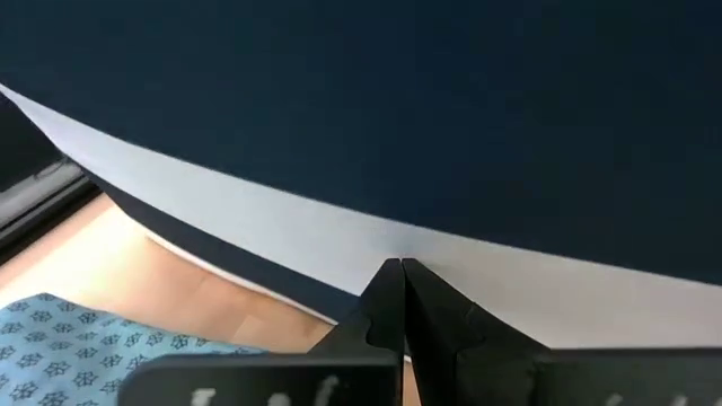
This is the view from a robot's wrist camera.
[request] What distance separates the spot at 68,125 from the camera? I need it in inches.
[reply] 5.6 in
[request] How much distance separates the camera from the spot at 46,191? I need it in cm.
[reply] 31.6 cm
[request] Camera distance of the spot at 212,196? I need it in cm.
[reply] 14.1 cm
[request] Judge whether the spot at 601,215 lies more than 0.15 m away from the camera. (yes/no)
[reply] no
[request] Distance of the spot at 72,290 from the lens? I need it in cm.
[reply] 26.3 cm
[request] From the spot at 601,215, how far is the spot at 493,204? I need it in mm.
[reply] 22 mm
